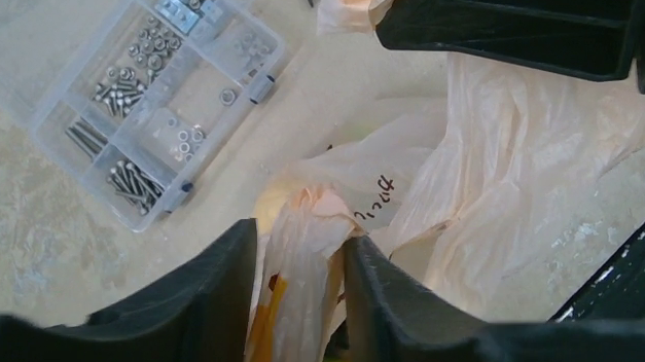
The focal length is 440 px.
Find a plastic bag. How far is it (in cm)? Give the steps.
Pixel: (314, 225)
Edge pixels: (259, 286), (334, 308)
Size in pixels = √((334 − 259)² + (308 − 286)²) = 78 px
Real size ≈ 2.3 cm
Depth = focal length × real size / size in pixels = 440 × 2.3 / 78 = 13.0 cm
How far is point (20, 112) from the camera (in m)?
0.414
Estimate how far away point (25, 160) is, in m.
0.414
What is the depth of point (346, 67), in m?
0.379
